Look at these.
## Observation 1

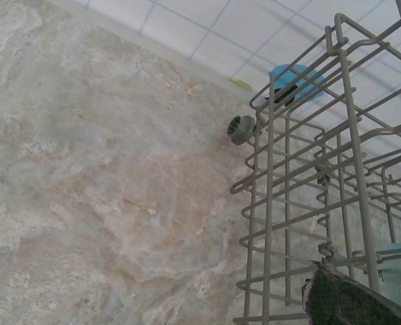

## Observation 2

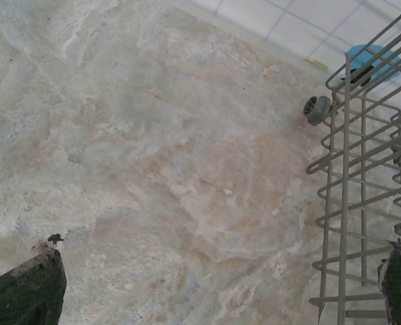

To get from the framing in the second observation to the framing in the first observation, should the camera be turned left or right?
right
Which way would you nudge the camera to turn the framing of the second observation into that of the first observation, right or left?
right
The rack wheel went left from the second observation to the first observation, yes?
yes
